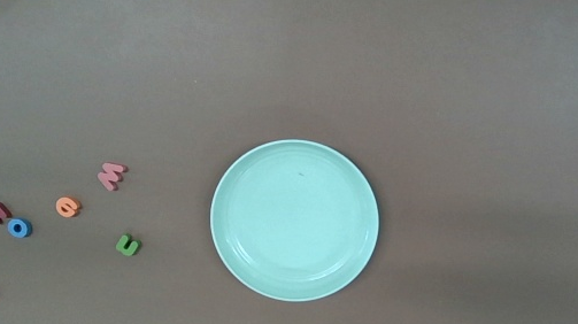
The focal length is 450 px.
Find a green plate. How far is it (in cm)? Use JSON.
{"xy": [294, 207], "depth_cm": 54.2}
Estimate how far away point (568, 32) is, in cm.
48.4
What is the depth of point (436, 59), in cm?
49.7
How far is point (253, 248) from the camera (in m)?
0.556
